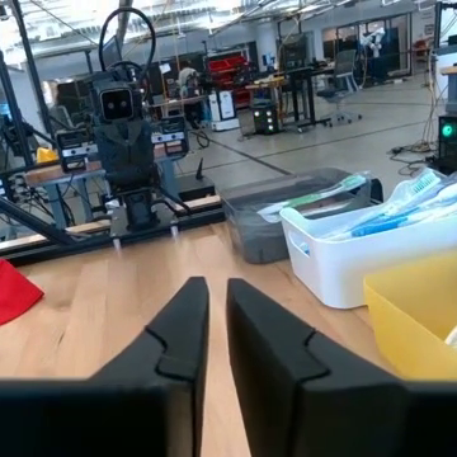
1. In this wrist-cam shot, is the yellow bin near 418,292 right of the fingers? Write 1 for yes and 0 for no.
1
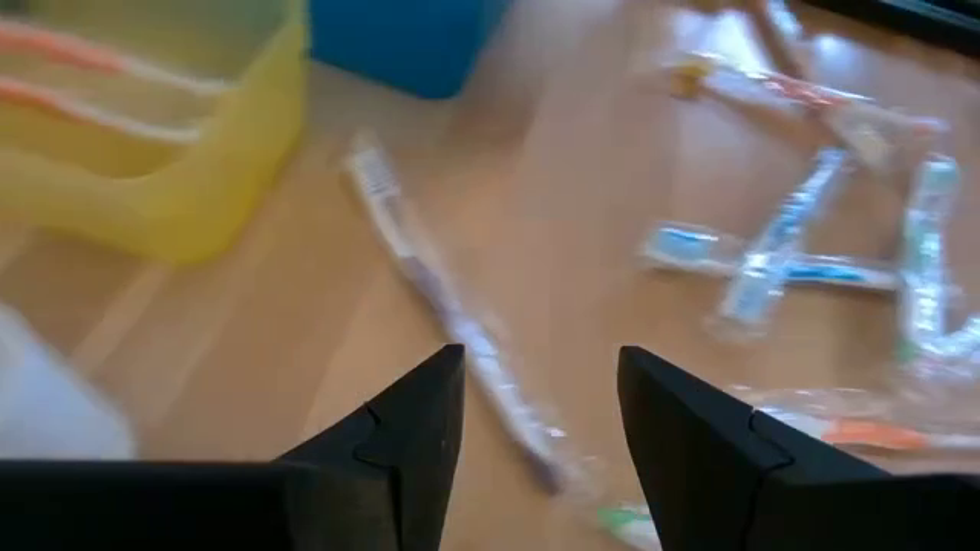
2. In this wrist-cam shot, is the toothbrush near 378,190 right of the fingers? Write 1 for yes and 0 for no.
0
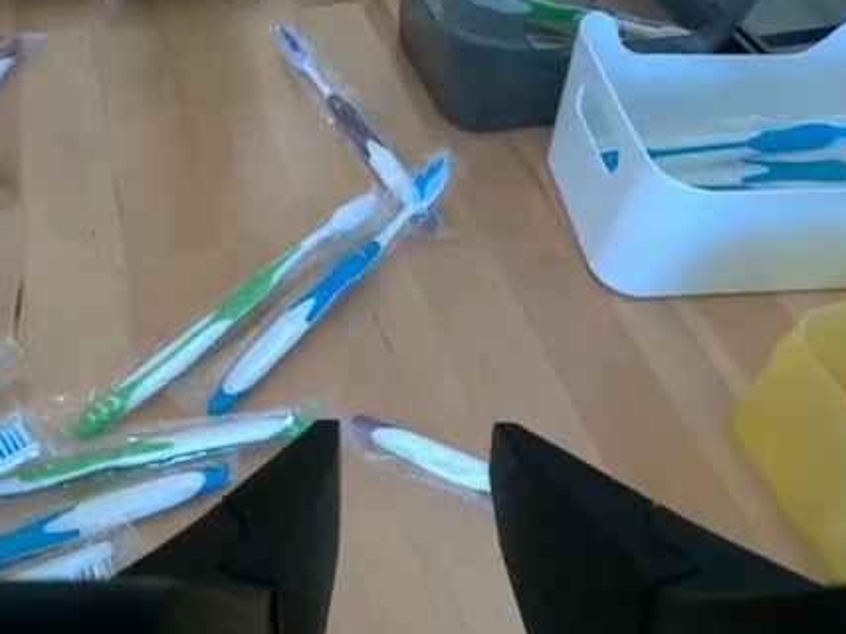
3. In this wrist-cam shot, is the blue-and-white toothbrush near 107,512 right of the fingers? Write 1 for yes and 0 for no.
0
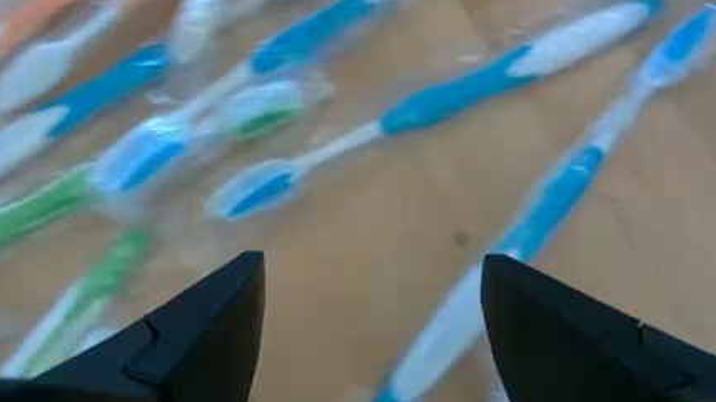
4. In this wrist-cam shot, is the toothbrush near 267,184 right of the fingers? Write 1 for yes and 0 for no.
0
